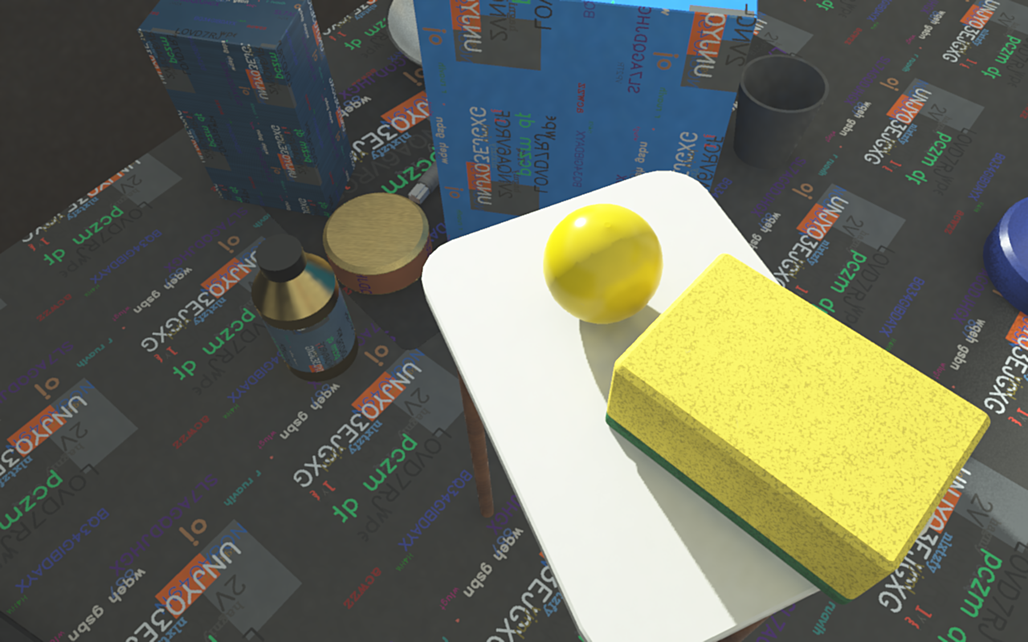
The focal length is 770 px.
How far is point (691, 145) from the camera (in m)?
0.500
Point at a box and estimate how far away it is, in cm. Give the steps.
Location: (254, 99)
Edge pixels: (184, 125), (332, 85)
Size in the image = √((332 - 184)² + (125 - 85)²) = 153 px
True size ≈ 12.1 cm
Distance = focal length · true size / size in the image = 770 · 12.1 / 153 = 60.9 cm
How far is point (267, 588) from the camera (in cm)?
50.2
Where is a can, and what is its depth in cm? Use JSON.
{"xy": [377, 243], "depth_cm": 61.1}
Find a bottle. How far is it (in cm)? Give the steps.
Location: (303, 310)
Edge pixels: (265, 325), (339, 288)
Size in the image = √((339 - 265)² + (325 - 288)²) = 83 px
True size ≈ 5.5 cm
Distance = focal length · true size / size in the image = 770 · 5.5 / 83 = 51.0 cm
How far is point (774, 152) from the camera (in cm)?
67.4
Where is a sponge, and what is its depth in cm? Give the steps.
Location: (793, 426)
Edge pixels: (724, 515), (845, 326)
Size in the image = √((845 - 724)² + (515 - 326)²) = 224 px
True size ≈ 6.9 cm
Distance = focal length · true size / size in the image = 770 · 6.9 / 224 = 23.7 cm
